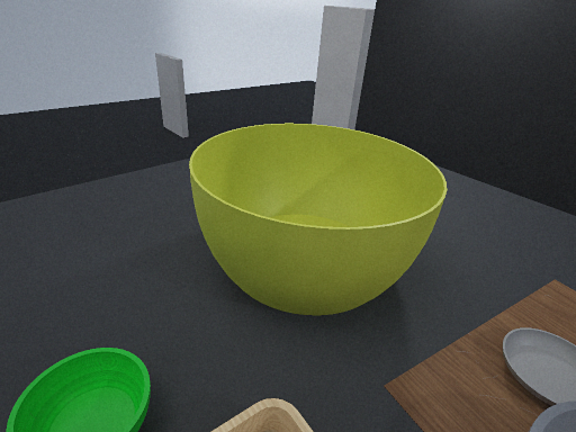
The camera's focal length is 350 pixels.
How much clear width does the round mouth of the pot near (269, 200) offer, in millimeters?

206 mm

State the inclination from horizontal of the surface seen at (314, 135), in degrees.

89°

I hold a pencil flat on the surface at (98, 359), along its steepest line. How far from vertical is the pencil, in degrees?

9°

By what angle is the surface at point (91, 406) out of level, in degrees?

0°

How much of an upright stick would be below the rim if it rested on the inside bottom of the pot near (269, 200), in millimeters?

100 mm

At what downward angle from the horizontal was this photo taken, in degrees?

31°

